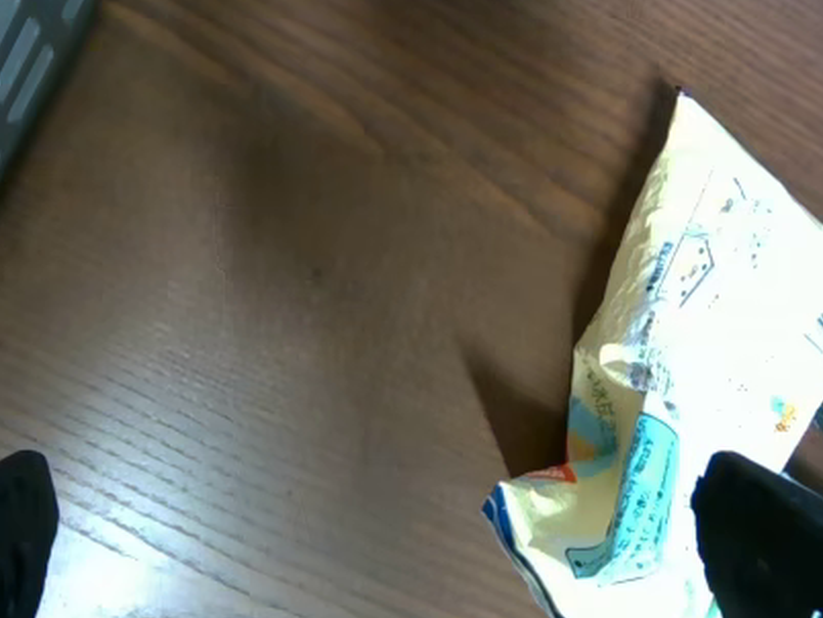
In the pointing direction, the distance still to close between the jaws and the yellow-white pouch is 145 mm.
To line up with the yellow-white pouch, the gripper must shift right.
